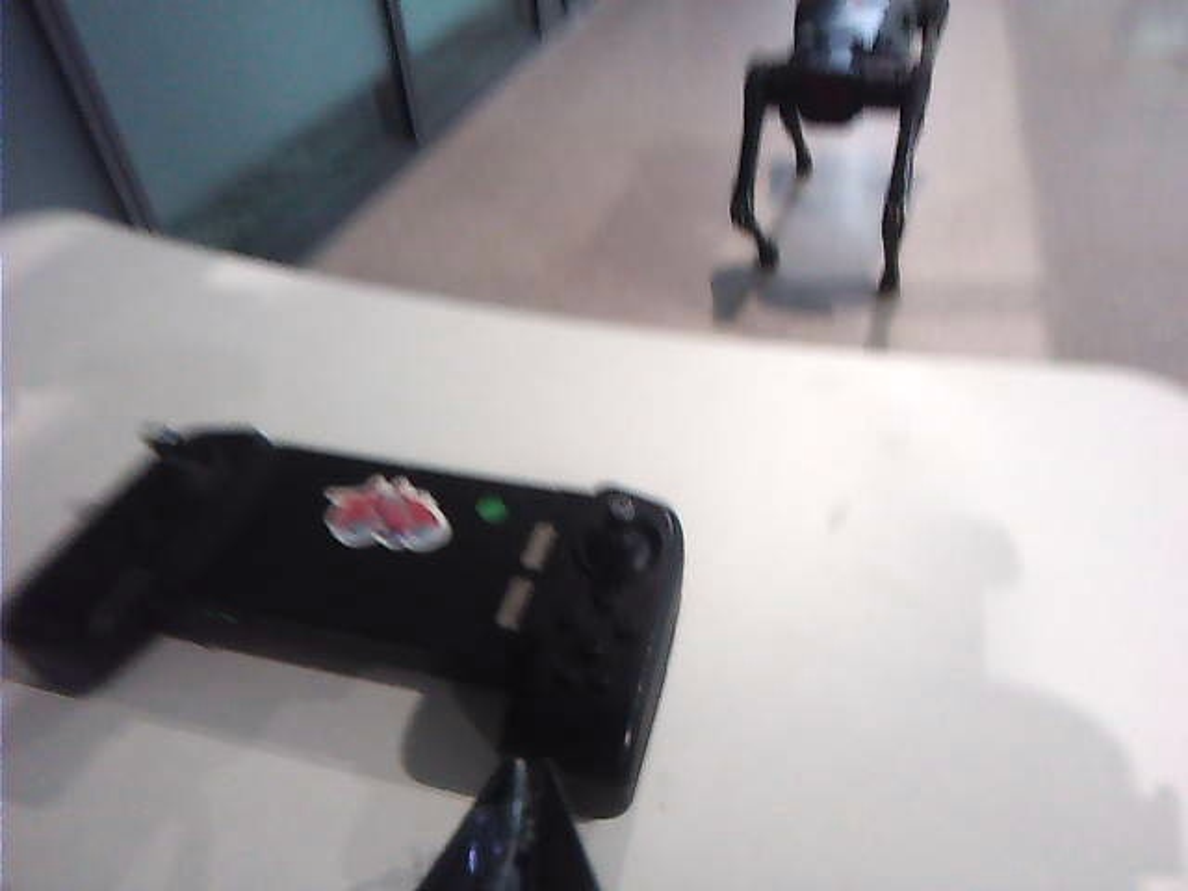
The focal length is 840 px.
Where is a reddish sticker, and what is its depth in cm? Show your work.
Position in the image: (394, 515)
Opposite edges: (328, 508), (444, 517)
Apparent span = sqrt((444 - 328)^2 + (517 - 508)^2) = 116 px
True span ≈ 4.5 cm
Depth = focal length * true span / apparent span = 840 * 4.5 / 116 = 32.6 cm
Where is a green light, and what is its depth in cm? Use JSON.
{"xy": [489, 505], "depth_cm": 31.5}
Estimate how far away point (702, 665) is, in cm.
29.4
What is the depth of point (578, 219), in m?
2.04
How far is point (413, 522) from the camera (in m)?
0.31
